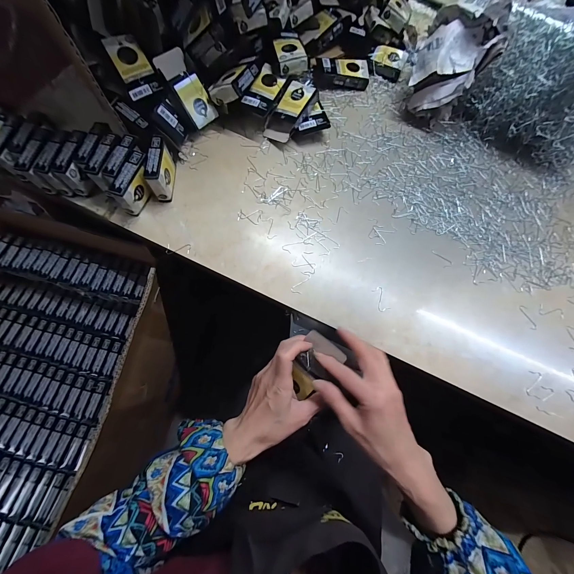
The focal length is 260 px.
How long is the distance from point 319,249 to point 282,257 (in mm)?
58

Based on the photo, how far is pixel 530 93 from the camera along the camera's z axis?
40.9 cm

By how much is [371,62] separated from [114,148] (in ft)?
1.57

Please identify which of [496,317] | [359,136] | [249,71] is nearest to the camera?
[496,317]

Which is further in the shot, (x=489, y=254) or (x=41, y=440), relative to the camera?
(x=41, y=440)

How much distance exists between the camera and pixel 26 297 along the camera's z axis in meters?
0.52

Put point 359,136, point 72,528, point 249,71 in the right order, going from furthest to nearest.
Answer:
point 359,136 > point 249,71 > point 72,528

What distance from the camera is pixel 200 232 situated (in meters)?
0.40

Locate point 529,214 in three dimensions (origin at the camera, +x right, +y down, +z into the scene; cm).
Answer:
(40.0, -11.9, 42.9)

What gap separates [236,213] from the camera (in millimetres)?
407

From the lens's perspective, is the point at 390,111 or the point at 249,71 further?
the point at 390,111

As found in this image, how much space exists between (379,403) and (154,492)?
0.825 feet

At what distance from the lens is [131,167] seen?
356 millimetres

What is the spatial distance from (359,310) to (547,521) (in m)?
0.57

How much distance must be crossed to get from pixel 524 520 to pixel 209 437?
646 mm

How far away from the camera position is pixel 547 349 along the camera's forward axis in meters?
0.36

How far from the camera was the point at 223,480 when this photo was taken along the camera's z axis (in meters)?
0.28

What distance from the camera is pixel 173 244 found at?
38.5 centimetres

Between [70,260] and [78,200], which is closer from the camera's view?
[78,200]

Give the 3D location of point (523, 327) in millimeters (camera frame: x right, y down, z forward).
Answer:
(334, 57, 366)

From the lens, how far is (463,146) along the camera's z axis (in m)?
0.47

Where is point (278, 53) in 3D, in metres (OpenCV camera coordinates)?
(-0.013, -0.378, 0.421)

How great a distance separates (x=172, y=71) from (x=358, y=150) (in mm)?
313
